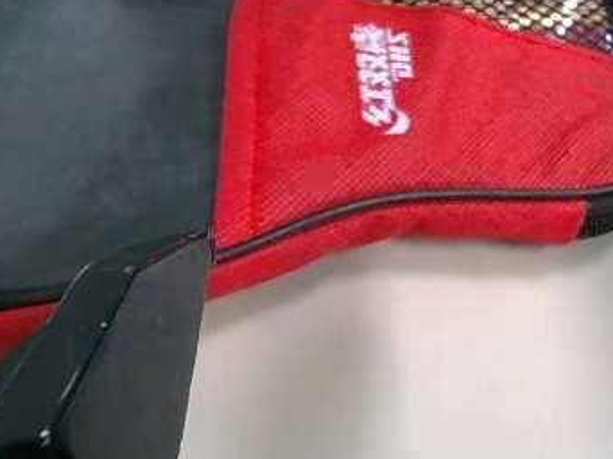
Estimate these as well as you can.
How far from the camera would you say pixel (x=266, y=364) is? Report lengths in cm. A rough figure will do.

roughly 16cm

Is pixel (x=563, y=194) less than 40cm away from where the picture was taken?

yep

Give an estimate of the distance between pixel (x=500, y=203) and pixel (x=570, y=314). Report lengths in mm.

roughly 33mm

